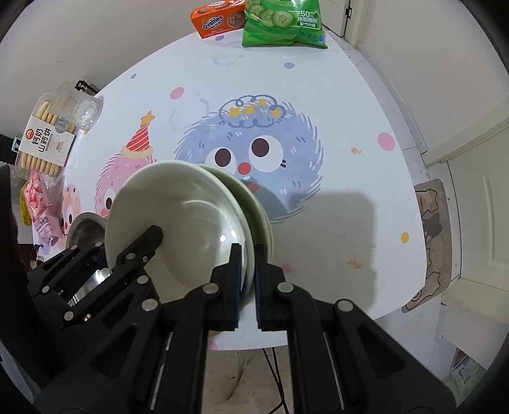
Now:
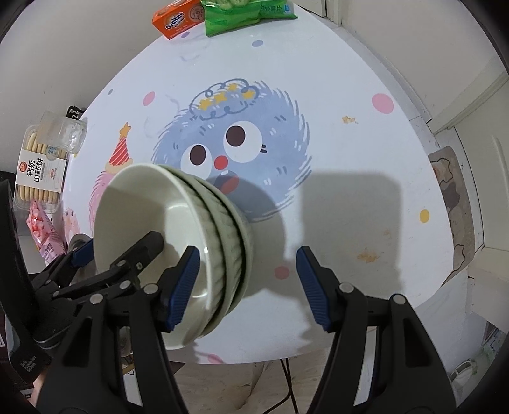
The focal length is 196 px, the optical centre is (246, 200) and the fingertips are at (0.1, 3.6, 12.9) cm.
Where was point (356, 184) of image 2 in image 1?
[354, 204]
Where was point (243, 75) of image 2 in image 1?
[272, 93]
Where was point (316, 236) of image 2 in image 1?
[318, 241]
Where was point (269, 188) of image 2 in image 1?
[284, 197]
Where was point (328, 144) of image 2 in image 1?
[337, 168]
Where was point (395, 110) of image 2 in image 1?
[395, 148]
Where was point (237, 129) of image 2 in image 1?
[262, 141]
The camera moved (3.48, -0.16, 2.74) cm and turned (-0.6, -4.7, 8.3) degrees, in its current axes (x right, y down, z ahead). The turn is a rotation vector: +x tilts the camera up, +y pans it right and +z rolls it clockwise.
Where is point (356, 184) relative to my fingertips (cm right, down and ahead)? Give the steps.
In image 1: (354, 204)
Lens distortion: too large to triangulate
Depth by eye ≈ 14.8 cm
Right of the camera ≈ 9.4 cm
Down from the camera ≈ -1.4 cm
Offset = (right, down, depth) − fingertips = (9.4, -1.4, 14.8) − (0.1, 3.6, 12.9) = (9.3, -5.0, 1.9) cm
Between the fingers? no
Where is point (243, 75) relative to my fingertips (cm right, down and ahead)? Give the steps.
In image 1: (272, 93)
Lens distortion: too large to triangulate
Depth by eye ≈ 18.7 cm
Right of the camera ≈ -0.3 cm
Down from the camera ≈ -14.0 cm
Offset = (right, down, depth) − fingertips = (-0.3, -14.0, 18.7) − (0.1, 3.6, 12.9) = (-0.4, -17.6, 5.8) cm
Between the fingers? no
